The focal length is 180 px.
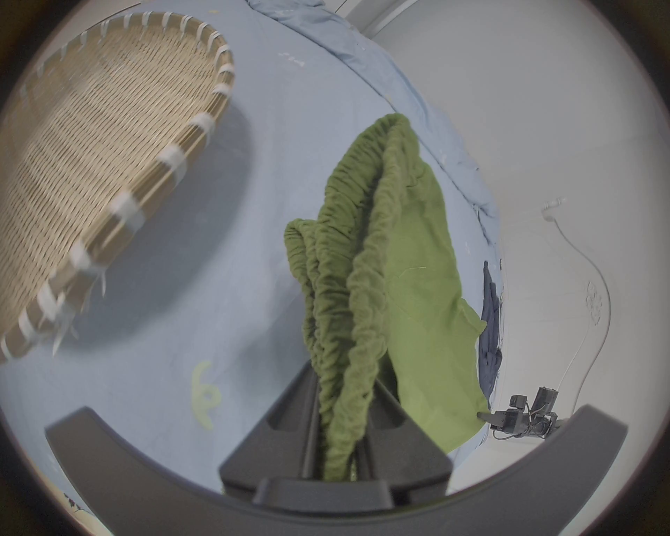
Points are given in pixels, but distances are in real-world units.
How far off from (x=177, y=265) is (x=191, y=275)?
1.2 centimetres

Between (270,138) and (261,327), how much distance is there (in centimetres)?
17.8

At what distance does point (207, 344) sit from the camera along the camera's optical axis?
10.0cm

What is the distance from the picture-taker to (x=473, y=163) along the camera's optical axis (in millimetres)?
554

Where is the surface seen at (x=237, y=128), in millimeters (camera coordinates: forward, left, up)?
(131, 93, 134)

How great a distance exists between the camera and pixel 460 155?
1.591 ft

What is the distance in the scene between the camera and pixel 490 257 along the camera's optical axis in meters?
0.72

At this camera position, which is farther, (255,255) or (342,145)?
(342,145)

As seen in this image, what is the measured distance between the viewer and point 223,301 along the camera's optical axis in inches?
4.40

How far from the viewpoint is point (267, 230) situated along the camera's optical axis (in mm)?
138

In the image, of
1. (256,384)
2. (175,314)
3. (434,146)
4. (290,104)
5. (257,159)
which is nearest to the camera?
(175,314)

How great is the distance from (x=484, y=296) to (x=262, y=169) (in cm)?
72.3

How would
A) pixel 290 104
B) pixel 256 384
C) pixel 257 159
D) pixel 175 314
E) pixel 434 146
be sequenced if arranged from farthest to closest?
pixel 434 146
pixel 290 104
pixel 257 159
pixel 256 384
pixel 175 314

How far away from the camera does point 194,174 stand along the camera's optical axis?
10.7 cm

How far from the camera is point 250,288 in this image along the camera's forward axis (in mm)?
124

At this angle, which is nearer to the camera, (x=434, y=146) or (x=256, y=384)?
(x=256, y=384)

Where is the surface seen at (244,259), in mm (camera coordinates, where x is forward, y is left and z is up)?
(125, 67, 7)

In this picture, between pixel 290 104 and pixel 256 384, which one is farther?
pixel 290 104

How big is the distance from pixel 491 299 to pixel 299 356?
76.8 centimetres

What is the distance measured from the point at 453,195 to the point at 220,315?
63.8cm

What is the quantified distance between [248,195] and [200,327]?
0.11 m

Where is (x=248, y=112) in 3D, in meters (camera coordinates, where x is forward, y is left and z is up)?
(0.139, 0.090, 0.162)

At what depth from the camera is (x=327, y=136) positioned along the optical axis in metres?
0.20
